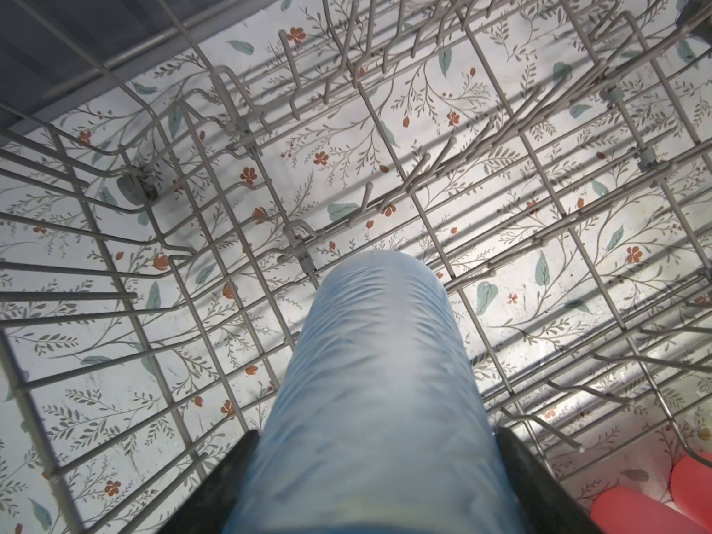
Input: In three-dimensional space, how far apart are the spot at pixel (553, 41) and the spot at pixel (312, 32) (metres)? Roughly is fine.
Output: about 0.25 metres
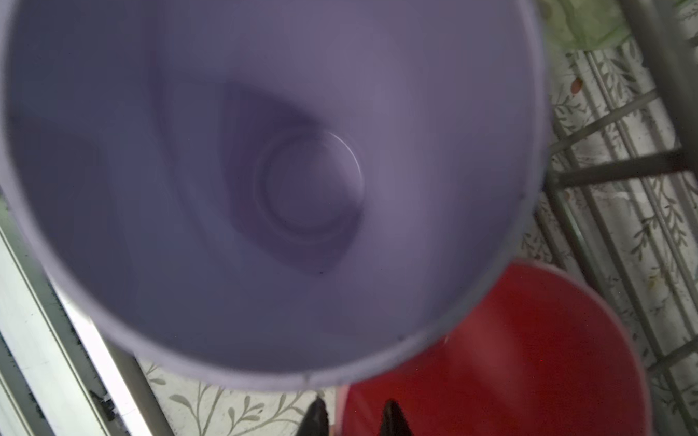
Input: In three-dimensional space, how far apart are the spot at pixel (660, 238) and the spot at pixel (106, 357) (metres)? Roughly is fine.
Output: about 0.31 metres
